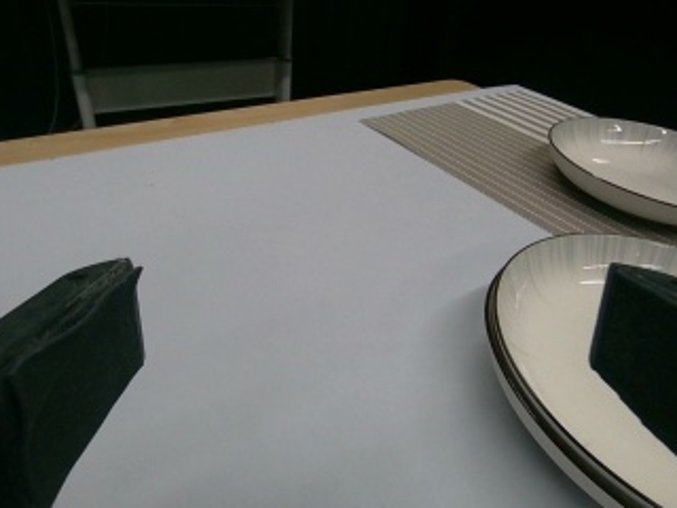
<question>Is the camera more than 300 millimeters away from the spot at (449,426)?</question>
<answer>no</answer>
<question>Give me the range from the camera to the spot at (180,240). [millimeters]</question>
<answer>294</answer>
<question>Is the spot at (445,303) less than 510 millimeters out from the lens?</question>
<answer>yes</answer>
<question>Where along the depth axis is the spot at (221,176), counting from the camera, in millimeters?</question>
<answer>367</answer>
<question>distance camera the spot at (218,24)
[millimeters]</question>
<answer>1596</answer>
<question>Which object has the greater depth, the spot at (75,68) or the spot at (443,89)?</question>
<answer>spot at (75,68)</answer>
